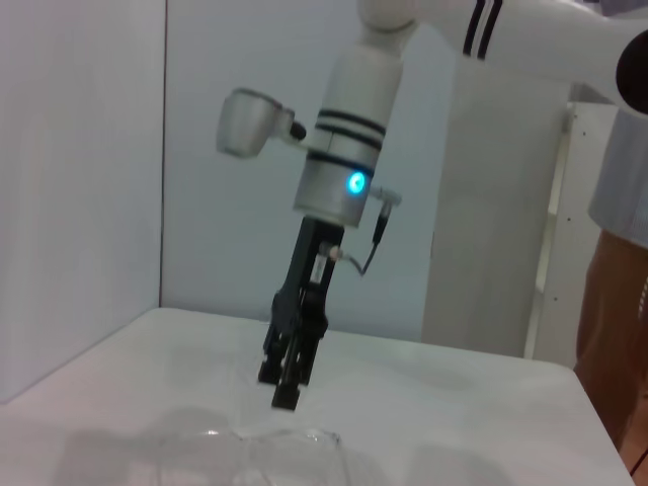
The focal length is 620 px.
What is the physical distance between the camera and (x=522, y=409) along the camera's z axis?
688 millimetres

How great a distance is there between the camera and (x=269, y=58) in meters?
0.85

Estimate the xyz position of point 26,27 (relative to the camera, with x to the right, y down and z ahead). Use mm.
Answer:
(-268, -201, 574)

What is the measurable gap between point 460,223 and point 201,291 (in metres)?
1.22

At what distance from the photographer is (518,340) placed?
2014 mm

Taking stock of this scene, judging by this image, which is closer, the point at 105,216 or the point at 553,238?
the point at 105,216

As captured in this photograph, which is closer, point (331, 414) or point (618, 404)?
point (331, 414)

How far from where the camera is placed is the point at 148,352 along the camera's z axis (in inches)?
29.65

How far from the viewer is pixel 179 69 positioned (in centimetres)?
86.3

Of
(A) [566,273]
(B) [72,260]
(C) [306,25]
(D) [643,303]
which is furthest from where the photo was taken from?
(A) [566,273]

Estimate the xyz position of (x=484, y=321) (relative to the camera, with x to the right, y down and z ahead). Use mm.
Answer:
(542, 246, 2011)

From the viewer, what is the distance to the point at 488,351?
2.03m

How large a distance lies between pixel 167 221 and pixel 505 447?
55.5cm

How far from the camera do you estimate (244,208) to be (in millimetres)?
890

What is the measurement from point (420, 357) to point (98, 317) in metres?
0.41

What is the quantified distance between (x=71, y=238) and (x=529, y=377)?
0.57 meters

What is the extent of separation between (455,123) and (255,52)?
1.20 m

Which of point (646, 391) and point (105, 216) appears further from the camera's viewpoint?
point (646, 391)

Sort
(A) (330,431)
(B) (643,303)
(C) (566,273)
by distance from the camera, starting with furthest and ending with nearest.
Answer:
1. (C) (566,273)
2. (B) (643,303)
3. (A) (330,431)

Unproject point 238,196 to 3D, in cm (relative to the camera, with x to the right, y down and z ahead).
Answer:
(-11.4, -7.1, 88.8)

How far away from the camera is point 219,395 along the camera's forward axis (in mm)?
662

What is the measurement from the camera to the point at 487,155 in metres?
1.93

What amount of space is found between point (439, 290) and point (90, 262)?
1.45 meters
